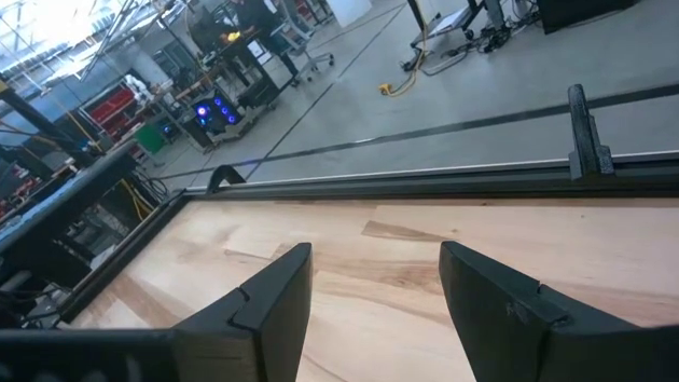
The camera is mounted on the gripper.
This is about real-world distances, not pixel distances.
(1) Determine the distance from pixel <571, 251> to pixel <216, 316>.
Solution: About 224 millimetres.
(2) Distance between pixel <262, 131> and pixel <406, 275> please
Solution: About 3822 millimetres.
(3) What's the distance from my viewpoint to pixel <231, 59>?
Solution: About 3857 millimetres.
(4) As seen in the photo, which lies farther from the camera: pixel <370, 44> or pixel <649, 165>?
Solution: Pixel <370, 44>.
(5) please estimate depth for pixel <216, 316>
Solution: About 62 millimetres.
